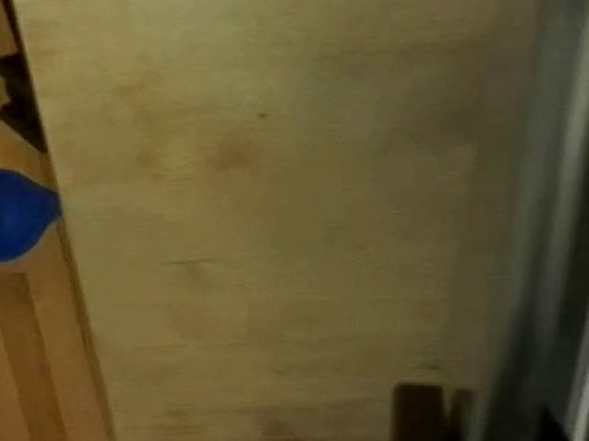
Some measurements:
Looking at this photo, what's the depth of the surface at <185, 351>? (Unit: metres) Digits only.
0.290
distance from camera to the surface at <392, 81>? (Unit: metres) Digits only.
0.259
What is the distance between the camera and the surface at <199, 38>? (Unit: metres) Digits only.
0.268
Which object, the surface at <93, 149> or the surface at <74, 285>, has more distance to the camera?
surface at <74, 285>
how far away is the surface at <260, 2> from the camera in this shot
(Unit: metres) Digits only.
0.262
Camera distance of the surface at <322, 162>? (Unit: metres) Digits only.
0.268
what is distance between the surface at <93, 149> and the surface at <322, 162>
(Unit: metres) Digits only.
0.060
